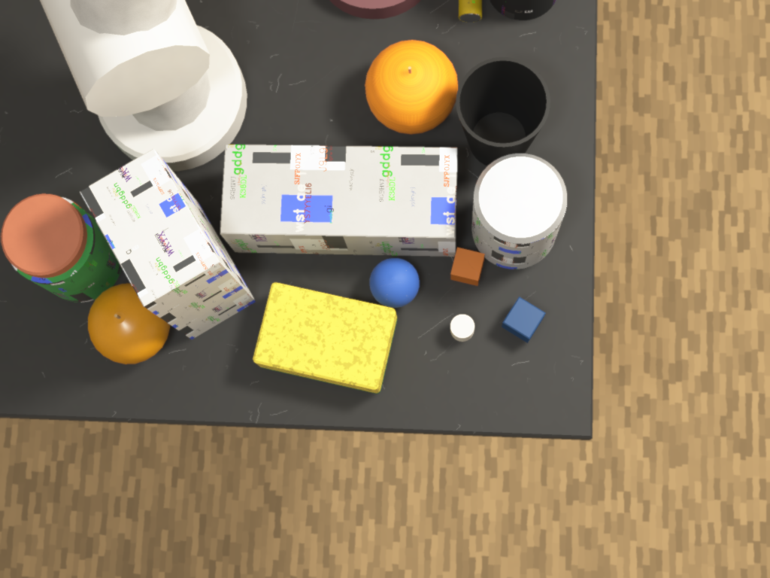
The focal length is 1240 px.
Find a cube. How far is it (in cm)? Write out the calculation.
Location: (523, 320)
Edge pixels: (514, 334), (532, 305)
Size in the image = √((532 - 514)² + (334 - 305)²) = 34 px
True size ≈ 2.9 cm
Distance from the camera = focal length × true size / size in the image = 1240 × 2.9 / 34 = 105.8 cm
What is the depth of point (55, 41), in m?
1.142
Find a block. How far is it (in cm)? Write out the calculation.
Location: (467, 266)
Edge pixels: (463, 282), (471, 250)
Size in the image = √((471 - 463)² + (282 - 250)²) = 33 px
True size ≈ 2.8 cm
Distance from the camera = focal length × true size / size in the image = 1240 × 2.8 / 33 = 105.2 cm
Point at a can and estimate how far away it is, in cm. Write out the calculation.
Location: (517, 210)
Edge pixels: (473, 211), (565, 211)
Size in the image = 565 - 473 = 92 px
True size ≈ 7.2 cm
Distance from the camera = focal length × true size / size in the image = 1240 × 7.2 / 92 = 97.0 cm
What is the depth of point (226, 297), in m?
1.020
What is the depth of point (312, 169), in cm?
102.9
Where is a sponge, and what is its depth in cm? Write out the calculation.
Location: (325, 338)
Edge pixels: (262, 323), (388, 352)
Size in the image = √((388 - 262)² + (352 - 323)²) = 129 px
True size ≈ 11.0 cm
Distance from the camera = focal length × true size / size in the image = 1240 × 11.0 / 129 = 105.7 cm
